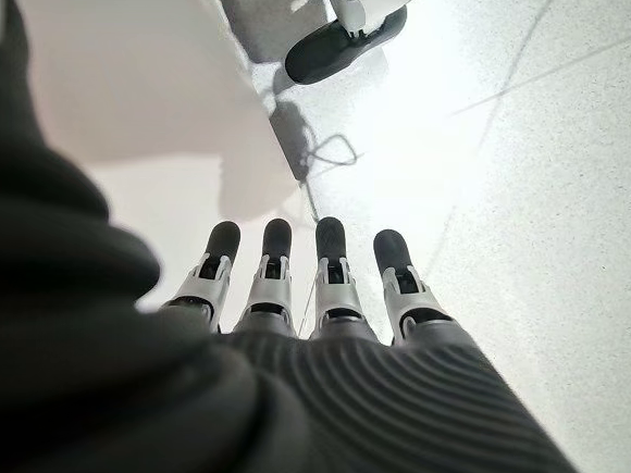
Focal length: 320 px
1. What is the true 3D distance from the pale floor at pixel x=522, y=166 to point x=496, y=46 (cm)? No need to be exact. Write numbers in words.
Eighteen centimetres.
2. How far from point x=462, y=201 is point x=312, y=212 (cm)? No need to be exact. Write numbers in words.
Twenty-four centimetres.
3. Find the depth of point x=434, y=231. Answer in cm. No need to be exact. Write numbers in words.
Fifty-six centimetres.
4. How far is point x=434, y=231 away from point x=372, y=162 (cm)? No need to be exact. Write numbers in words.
Fifteen centimetres.
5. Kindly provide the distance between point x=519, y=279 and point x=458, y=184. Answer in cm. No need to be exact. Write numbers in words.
Eighteen centimetres.
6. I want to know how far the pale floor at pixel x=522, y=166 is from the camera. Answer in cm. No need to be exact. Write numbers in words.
Fifty-two centimetres.
